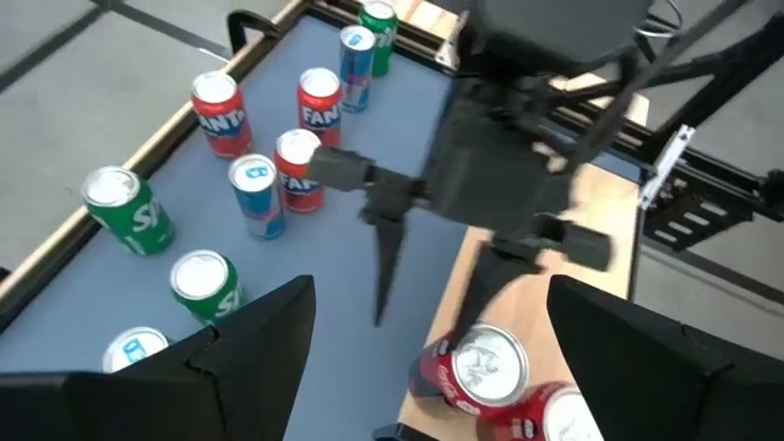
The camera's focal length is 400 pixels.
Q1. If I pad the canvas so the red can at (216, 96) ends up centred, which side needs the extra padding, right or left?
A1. left

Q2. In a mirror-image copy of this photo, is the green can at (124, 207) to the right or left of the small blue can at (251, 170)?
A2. right

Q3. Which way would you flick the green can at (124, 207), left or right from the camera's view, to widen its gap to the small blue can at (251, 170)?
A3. left

